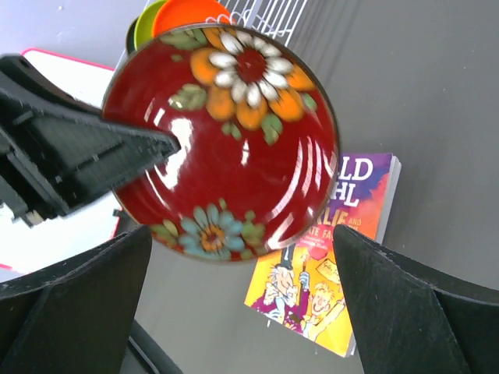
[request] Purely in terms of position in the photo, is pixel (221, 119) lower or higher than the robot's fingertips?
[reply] In the photo, pixel (221, 119) appears higher than the robot's fingertips.
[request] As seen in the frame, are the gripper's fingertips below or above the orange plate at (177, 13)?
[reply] The gripper's fingertips appear below the orange plate at (177, 13) in the frame.
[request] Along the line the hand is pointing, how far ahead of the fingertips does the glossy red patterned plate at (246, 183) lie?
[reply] Looks like 5.3 centimeters.
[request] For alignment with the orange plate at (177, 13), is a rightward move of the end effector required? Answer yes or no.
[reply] No.
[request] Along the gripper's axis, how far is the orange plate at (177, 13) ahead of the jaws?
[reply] Roughly 41.0 centimeters.
